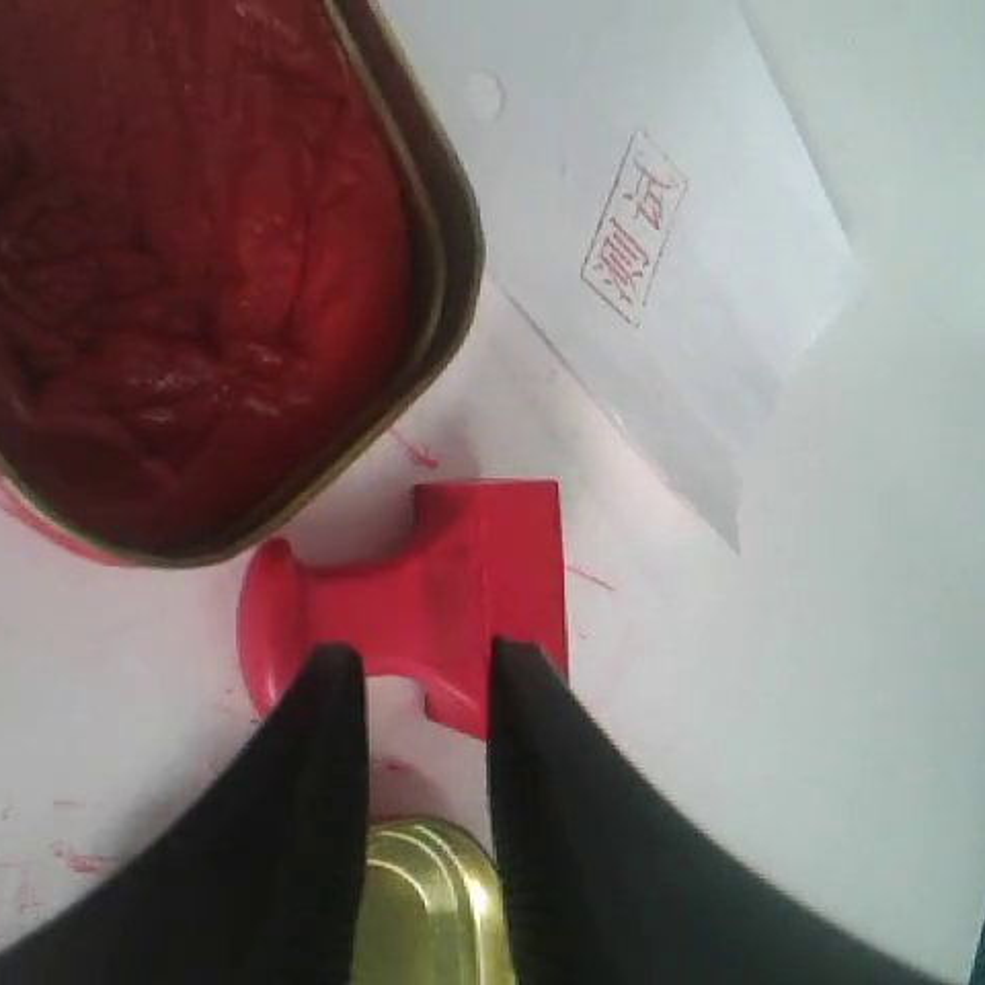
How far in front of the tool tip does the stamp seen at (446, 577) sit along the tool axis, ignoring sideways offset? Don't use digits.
four centimetres
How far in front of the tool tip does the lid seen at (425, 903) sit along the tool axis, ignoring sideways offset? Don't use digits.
three centimetres
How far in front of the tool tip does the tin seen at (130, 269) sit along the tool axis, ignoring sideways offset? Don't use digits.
four centimetres
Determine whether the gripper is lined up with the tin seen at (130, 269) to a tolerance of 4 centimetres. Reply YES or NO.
NO
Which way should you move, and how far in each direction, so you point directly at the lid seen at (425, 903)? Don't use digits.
zero centimetres to the right, then six centimetres down
